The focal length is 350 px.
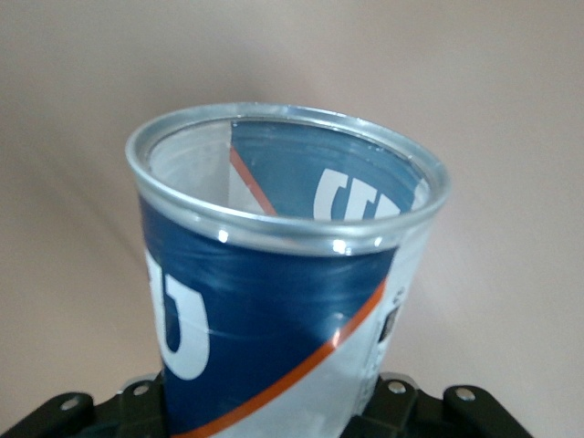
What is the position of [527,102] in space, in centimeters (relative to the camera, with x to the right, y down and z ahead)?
(17.3, -8.7, 25.9)

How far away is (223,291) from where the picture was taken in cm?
8.6

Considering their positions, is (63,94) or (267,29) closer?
(267,29)

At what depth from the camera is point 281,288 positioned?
0.086 m

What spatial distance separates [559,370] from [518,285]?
0.084 metres

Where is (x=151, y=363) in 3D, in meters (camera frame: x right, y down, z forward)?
(-0.133, 0.134, 0.329)

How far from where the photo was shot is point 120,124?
0.952ft

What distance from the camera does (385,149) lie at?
20.7 centimetres

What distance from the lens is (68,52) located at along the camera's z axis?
283 mm

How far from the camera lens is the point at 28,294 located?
32.8 cm

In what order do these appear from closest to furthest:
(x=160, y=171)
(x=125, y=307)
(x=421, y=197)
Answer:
(x=160, y=171)
(x=421, y=197)
(x=125, y=307)

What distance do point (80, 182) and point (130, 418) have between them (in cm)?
26.5

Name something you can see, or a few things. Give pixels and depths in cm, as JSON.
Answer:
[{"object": "can", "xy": [274, 302], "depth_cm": 8.7}]

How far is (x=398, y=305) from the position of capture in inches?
9.05

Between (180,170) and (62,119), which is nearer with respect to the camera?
(180,170)

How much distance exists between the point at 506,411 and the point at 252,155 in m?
0.132

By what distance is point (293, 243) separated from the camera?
8.9cm

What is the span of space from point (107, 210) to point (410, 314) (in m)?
0.275
